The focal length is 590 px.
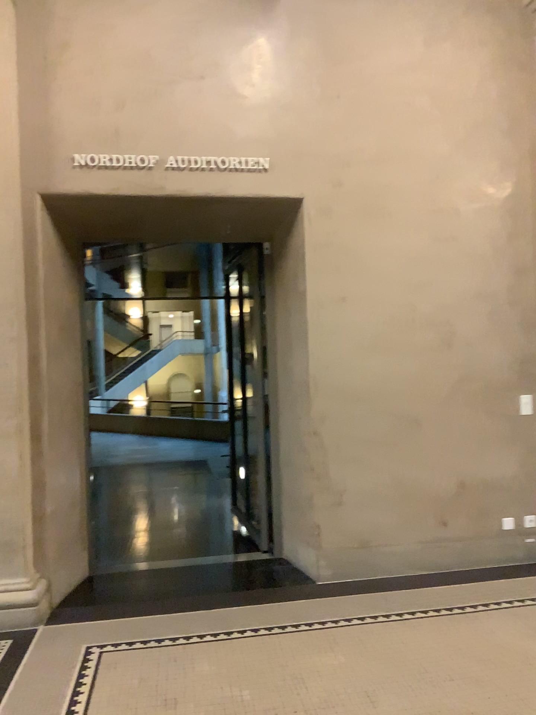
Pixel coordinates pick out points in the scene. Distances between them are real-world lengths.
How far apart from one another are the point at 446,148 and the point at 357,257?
41.7 inches

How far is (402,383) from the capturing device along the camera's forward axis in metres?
4.28

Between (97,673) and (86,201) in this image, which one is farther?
(86,201)

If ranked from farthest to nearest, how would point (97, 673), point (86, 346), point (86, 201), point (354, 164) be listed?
point (86, 346), point (354, 164), point (86, 201), point (97, 673)

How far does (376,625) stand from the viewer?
3.41 metres

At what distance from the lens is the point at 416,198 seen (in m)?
4.32

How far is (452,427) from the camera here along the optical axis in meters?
4.32

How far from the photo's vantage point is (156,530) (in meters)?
4.76

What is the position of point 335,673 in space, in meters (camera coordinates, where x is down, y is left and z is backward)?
(1.60, -0.34, -2.94)

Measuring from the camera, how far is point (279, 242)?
177 inches

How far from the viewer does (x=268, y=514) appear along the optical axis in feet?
15.6

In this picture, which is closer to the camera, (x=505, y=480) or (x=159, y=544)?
(x=505, y=480)

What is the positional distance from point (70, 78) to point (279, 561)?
12.4ft

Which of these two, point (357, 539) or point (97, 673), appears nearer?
point (97, 673)

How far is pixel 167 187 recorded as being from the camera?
13.2ft

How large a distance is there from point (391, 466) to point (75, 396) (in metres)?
2.36

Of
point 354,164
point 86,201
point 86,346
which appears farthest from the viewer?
point 86,346

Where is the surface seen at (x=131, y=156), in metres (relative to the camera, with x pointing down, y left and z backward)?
(-1.30, 0.92, -4.01)

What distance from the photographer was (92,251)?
4.60 m

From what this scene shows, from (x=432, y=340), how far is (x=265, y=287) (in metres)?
1.34

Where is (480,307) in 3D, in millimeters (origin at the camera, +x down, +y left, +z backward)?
(-312, -1569, -4371)

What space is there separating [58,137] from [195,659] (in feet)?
10.8

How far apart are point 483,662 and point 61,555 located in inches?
106
